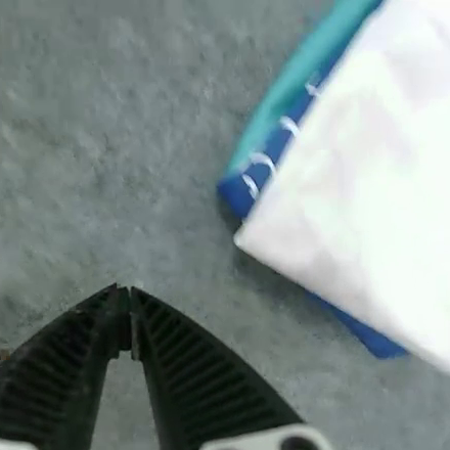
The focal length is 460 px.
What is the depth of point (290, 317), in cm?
30.1
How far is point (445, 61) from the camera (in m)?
0.23
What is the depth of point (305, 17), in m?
0.26
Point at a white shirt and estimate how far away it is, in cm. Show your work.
Pixel: (380, 174)
Edges: (363, 24), (363, 323)
Size in pixels = 323 - 24 = 299 px
Real size ~ 15.9 cm
Depth = focal length * real size / size in pixels = 460 * 15.9 / 299 = 24.5 cm
